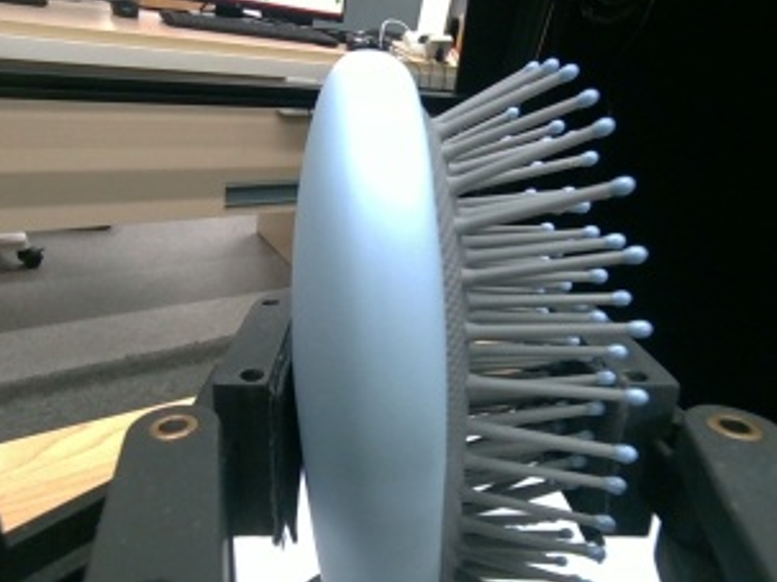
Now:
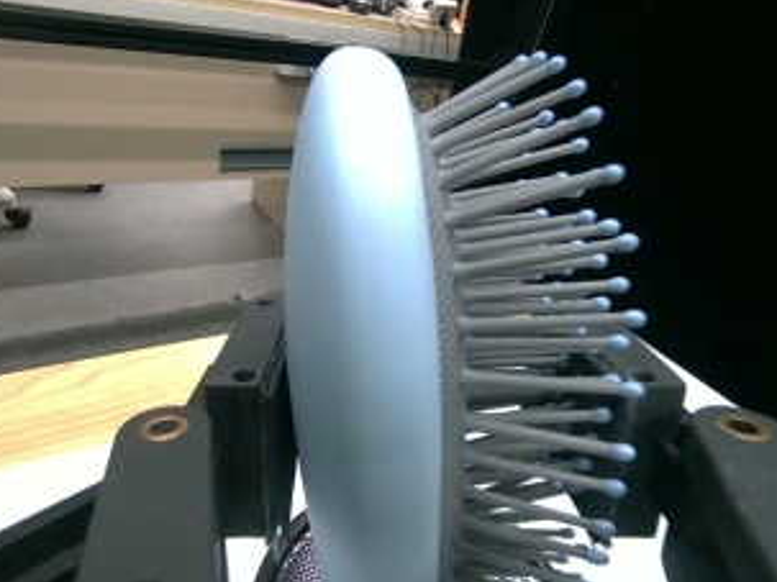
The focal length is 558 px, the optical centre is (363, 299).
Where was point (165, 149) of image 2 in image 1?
[171, 190]
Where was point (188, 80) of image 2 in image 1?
[192, 123]
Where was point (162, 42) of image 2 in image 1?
[167, 93]
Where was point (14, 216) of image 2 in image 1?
[26, 257]
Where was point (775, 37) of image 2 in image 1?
[762, 65]
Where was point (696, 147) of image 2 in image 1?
[691, 171]
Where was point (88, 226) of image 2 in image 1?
[98, 264]
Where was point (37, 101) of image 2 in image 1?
[47, 149]
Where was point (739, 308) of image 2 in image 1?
[742, 330]
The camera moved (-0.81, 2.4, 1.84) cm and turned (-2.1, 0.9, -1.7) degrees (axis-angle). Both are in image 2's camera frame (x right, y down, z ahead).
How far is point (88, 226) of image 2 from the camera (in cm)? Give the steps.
In image 1: (98, 264)
Lens distortion: small
Without the rotation = (98, 264) rotated by (2.1, -0.9, 1.7) degrees = (88, 235)
Parallax in y = 235 − 226 = 9 px, too small to triangulate
Depth by eye ≈ 167.9 cm
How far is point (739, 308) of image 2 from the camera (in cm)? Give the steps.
In image 1: (742, 330)
Lens distortion: small
Without the rotation = (742, 330) rotated by (2.1, -0.9, 1.7) degrees = (728, 320)
Parallax in y = 320 − 308 = 12 px
Pixels from centre = 320 − 299 = 21 px
Depth = (focal length × move down − pixels from centre × move ahead) ÷ parallax = (558 × 2.4 − 21 × 1.84) ÷ 12 = (1339.2 − 38.64) ÷ 12 = 1300.56 ÷ 12 = 108.4 cm
